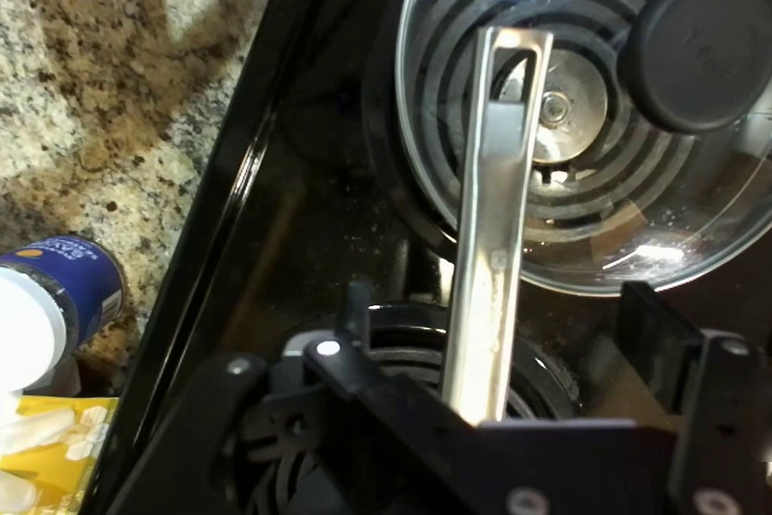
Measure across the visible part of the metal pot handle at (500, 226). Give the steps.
Physical size ≈ 2.0 cm
Edges: (460, 221), (523, 229)
Apparent size = sqrt((523 - 460)^2 + (229 - 221)^2) = 64 px
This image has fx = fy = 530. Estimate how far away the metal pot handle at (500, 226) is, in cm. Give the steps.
Distance from the camera = focal length * physical size / apparent size = 530 * 2.0 / 64 = 16.6 cm
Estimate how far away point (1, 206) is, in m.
0.331
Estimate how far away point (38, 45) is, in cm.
30.6
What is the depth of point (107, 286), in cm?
32.2
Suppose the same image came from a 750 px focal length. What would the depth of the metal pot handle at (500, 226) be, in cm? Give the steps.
Distance from the camera = focal length * physical size / apparent size = 750 * 2.0 / 64 = 23.4 cm
